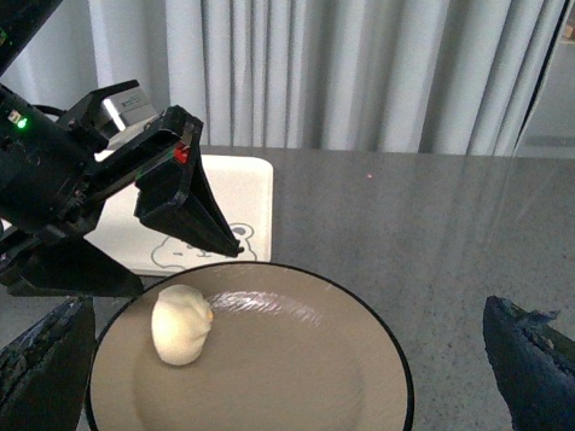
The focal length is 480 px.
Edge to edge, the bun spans 4.4 centimetres.
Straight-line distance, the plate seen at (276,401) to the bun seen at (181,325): 8.7 centimetres.
